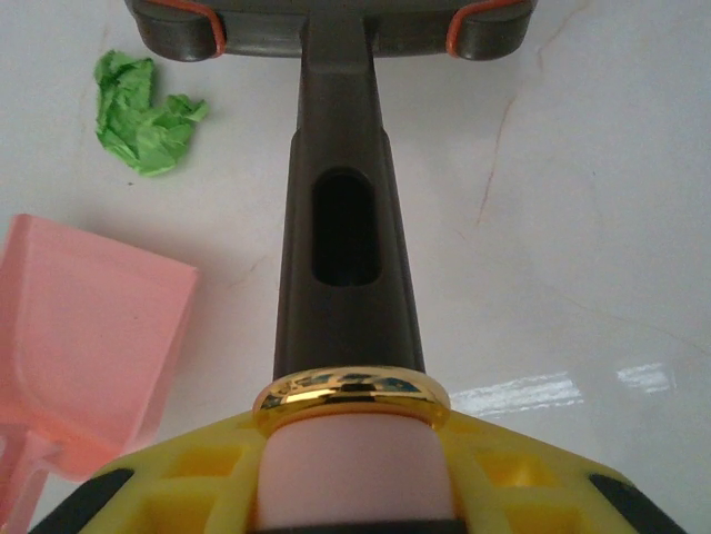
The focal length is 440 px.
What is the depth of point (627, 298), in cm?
21.2
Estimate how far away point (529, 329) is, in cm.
22.8
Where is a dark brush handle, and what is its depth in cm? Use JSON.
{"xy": [343, 255], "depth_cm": 8.0}
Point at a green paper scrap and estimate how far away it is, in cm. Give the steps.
Pixel: (146, 106)
Opposite edges: (94, 77), (187, 150)
Span in pixels = √((187 - 94)² + (150 - 77)²) = 118 px
Actual span ≈ 7.1 cm
Distance = focal length × actual span / span in pixels = 440 × 7.1 / 118 = 26.5 cm
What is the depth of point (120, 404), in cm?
28.9
